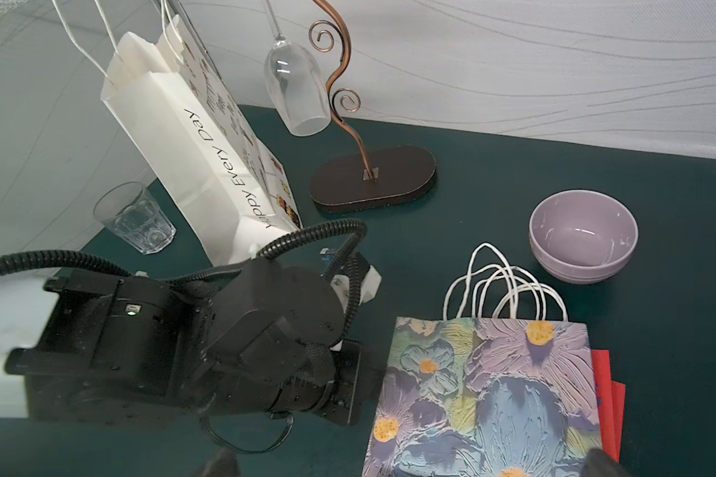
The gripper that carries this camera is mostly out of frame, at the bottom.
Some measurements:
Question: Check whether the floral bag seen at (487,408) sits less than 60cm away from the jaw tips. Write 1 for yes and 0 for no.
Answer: 1

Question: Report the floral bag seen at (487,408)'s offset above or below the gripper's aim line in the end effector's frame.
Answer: down by 18.8cm

